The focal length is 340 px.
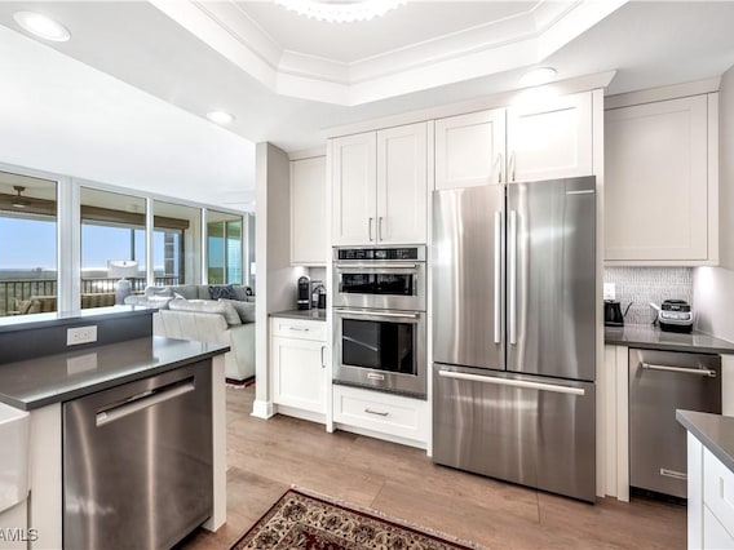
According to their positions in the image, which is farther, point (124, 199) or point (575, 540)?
point (124, 199)

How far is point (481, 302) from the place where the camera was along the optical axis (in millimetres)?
2157

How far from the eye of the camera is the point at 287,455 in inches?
95.9

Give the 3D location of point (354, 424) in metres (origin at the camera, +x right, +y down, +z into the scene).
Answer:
(-0.10, 1.19, 2.68)

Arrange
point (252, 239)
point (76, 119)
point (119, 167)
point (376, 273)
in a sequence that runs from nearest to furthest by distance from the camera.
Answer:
point (376, 273) → point (76, 119) → point (119, 167) → point (252, 239)

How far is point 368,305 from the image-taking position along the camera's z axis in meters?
2.61

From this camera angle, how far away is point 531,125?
2.15 metres

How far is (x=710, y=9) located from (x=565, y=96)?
65 cm

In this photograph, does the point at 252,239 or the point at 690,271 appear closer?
the point at 690,271

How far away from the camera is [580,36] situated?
1659 millimetres

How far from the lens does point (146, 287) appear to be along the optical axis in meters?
6.17

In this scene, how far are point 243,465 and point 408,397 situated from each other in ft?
4.05

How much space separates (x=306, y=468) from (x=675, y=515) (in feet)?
6.96

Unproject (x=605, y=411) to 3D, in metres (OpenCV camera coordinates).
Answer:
(1.40, 0.80, 2.00)

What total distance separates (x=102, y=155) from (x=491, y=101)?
4.57 metres

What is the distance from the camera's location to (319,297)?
346 centimetres

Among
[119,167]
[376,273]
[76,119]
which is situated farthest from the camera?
[119,167]

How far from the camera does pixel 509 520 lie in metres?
1.82

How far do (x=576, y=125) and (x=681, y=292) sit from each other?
4.52 ft

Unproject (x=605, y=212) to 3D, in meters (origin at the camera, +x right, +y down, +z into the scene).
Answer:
(1.56, -0.41, 2.24)

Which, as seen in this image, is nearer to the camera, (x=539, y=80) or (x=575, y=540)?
(x=575, y=540)

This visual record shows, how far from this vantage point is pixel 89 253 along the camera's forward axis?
211 inches

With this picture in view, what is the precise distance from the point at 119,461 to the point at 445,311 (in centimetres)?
183
